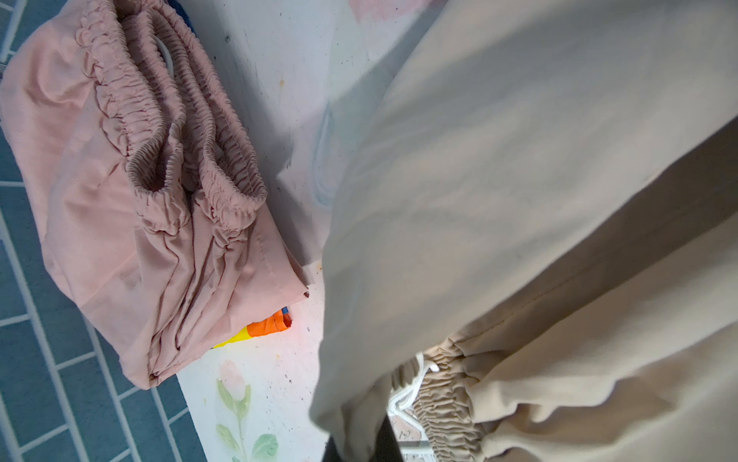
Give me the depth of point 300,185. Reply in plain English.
The range from the camera to point 300,185 is 21.8 centimetres.
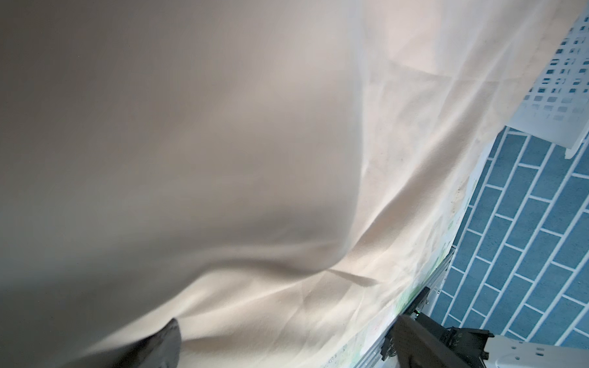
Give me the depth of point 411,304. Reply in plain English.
The range from the camera to point 411,304 is 48.4 centimetres.
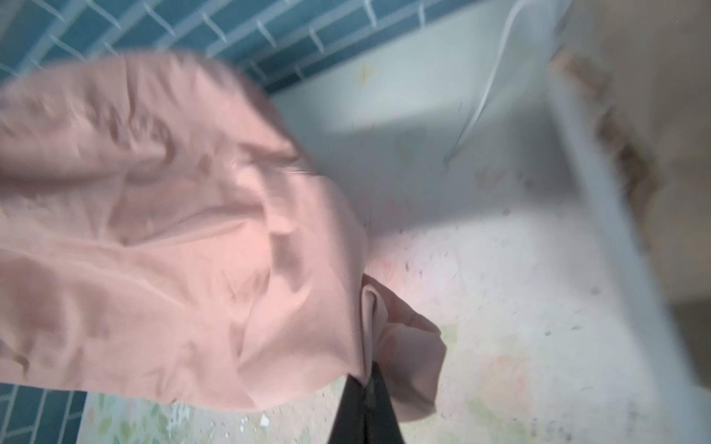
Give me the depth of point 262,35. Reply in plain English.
The range from the camera to point 262,35 is 39.4 centimetres.
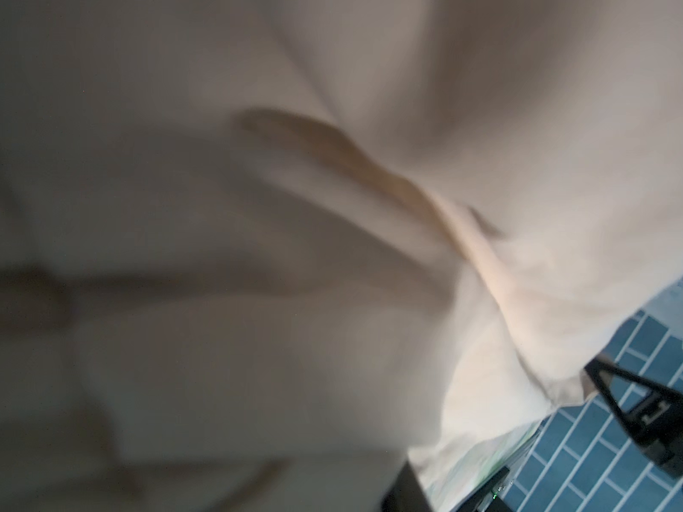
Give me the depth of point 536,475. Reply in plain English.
The range from the camera to point 536,475 is 62.7 centimetres.
